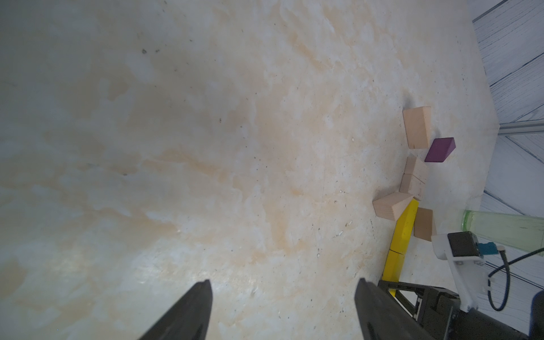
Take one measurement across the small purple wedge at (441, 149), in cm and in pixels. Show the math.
Physical size ~ 5.3 cm
Endpoints: (435, 162), (447, 137)
Size in the image = sqrt((447 - 435)**2 + (162 - 137)**2) = 28 px
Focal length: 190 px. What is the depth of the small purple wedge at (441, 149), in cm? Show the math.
Depth = focal length * physical size / size in the image = 190 * 5.3 / 28 = 36.0 cm
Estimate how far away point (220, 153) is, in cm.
15.6
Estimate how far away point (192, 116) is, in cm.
14.2
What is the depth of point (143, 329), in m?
0.138
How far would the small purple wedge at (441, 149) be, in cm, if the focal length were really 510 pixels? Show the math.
Depth = focal length * physical size / size in the image = 510 * 5.3 / 28 = 96.5 cm
